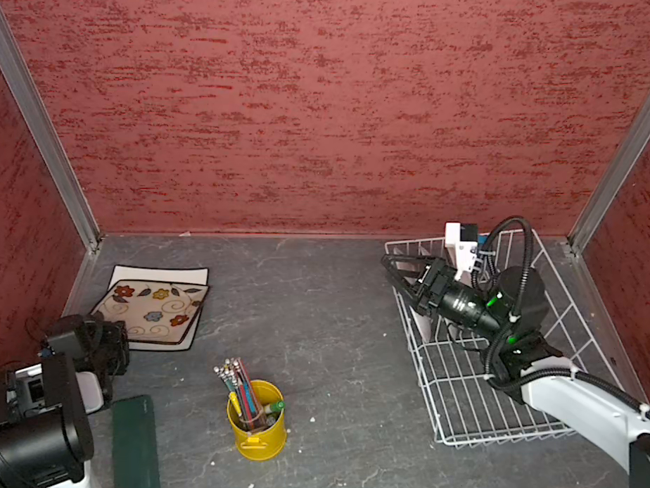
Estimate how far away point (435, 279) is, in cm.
70.6
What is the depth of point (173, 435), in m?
0.922
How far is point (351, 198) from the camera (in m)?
1.194
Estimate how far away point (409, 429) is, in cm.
93.6
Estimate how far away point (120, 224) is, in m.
1.260
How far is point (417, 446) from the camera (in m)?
0.913
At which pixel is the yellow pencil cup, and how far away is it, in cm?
(264, 443), 82.7 cm
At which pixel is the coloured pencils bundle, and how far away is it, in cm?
(251, 412), 84.2 cm
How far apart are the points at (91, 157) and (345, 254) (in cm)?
61.0
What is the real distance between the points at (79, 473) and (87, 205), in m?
0.842
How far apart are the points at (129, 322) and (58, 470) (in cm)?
53.3
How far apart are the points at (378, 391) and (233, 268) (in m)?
0.444
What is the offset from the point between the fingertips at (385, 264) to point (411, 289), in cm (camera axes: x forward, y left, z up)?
-7.7, -2.6, -3.7
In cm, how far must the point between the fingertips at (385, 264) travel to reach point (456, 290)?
11.6
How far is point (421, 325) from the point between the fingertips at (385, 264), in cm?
21.0
